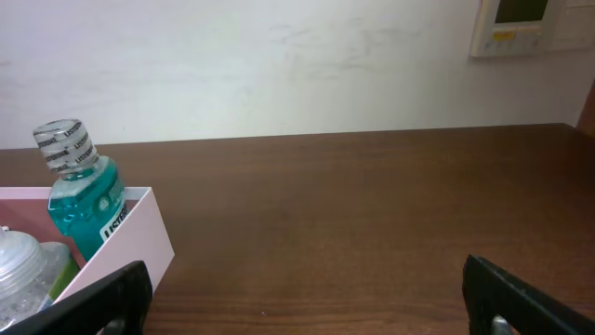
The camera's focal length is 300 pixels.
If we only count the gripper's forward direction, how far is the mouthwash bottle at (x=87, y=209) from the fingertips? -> Approx. 4.6 in.
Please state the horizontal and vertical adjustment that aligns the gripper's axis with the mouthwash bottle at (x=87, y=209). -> It's 6.1 in to the left and 2.0 in down in the gripper's frame.
